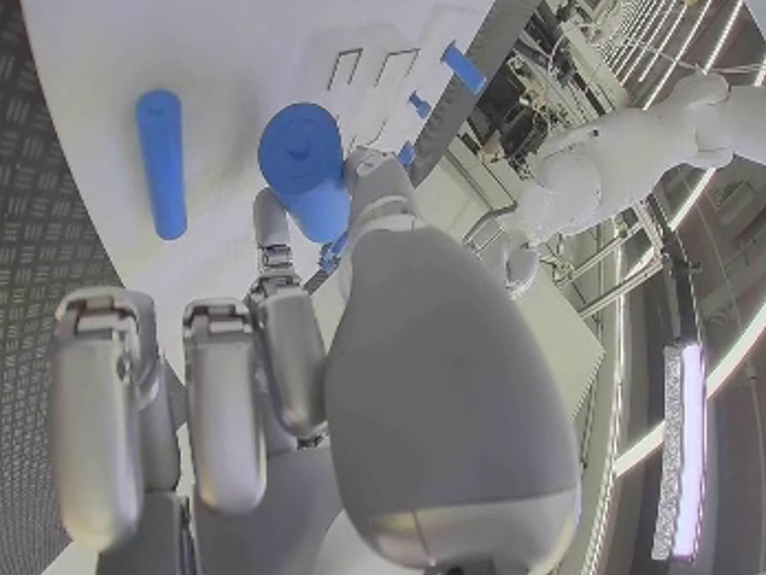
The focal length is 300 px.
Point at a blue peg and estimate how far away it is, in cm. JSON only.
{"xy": [159, 157], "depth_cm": 8.2}
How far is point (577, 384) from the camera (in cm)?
102.1
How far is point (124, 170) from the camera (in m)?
0.09
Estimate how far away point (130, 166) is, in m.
0.09
